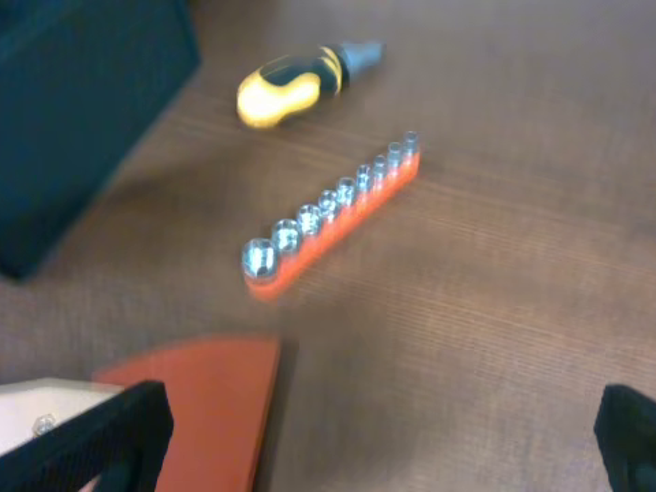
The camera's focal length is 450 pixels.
Seen from the wrist camera, the screwdriver is offset from the fingertips by 59 millimetres to the left.
In the gripper's forward direction, the gap from the tips to the screwdriver measures 195 millimetres.
